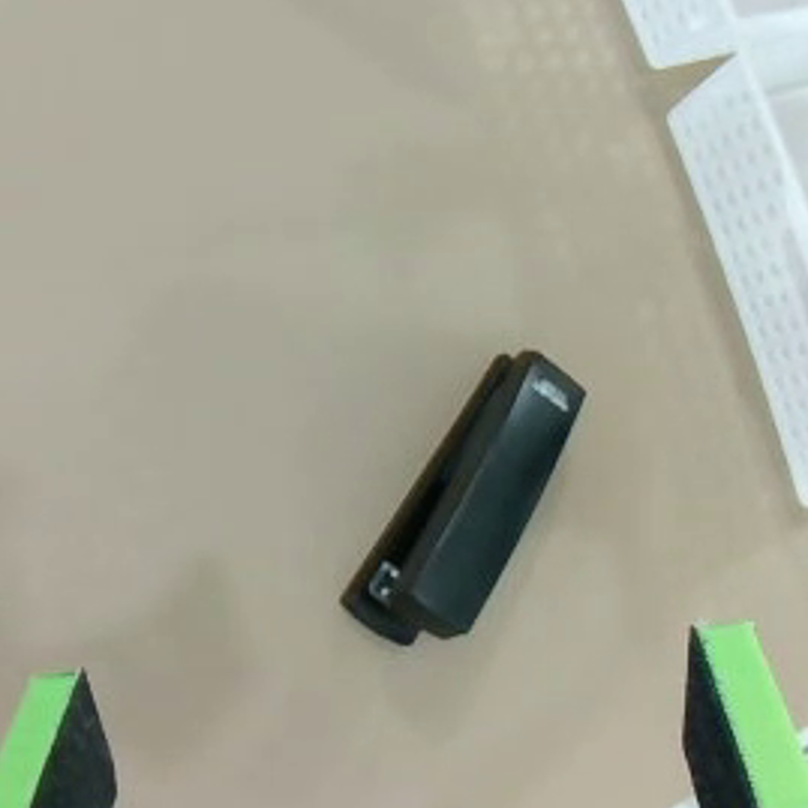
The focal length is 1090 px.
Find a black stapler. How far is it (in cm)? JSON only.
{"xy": [440, 557], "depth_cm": 36.9}
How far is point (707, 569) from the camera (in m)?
0.449
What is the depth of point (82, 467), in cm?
39.0
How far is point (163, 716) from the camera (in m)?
0.384
